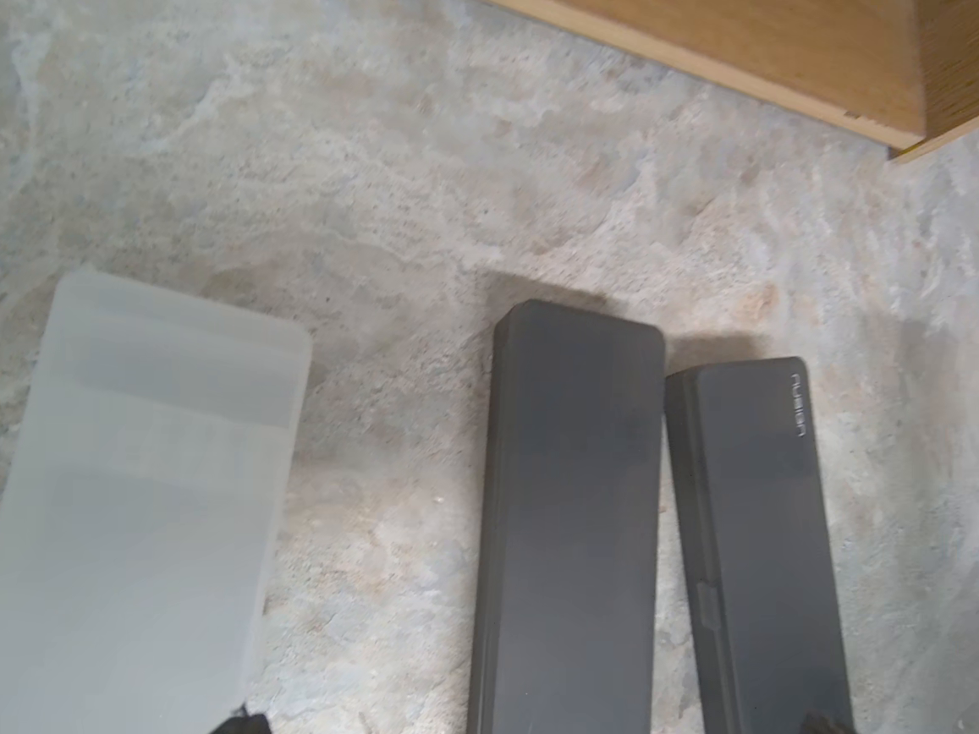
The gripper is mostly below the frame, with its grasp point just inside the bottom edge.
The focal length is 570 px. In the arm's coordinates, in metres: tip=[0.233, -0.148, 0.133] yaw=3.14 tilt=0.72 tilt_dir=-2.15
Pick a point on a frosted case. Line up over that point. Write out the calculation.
Frosted case: at (123, 568)
Where the gripper would land: (397, 595)
Offset right in the image ~ -0.078 m
Offset up in the image ~ 0.017 m
Image right, in the arm's axes = (cos(yaw), sin(yaw)) = (cos(3.14), sin(3.14)) = (-1.000, 0.002)
Image up, in the arm's axes = (-sin(yaw), cos(yaw)) = (-0.002, -1.000)
Move = offset right * image right + offset up * image up = -0.078 * (-1.000, 0.002) + 0.017 * (-0.002, -1.000) = (0.078, -0.017) m
New position = tip + move = (0.233, -0.148) + (0.078, -0.017) = (0.311, -0.165) m
Length of the move = sqrt(0.078**2 + (-0.017)**2) = 0.080 m
Lined up before moving (within 0.02 m)? 0.080 >= 0.02, so no
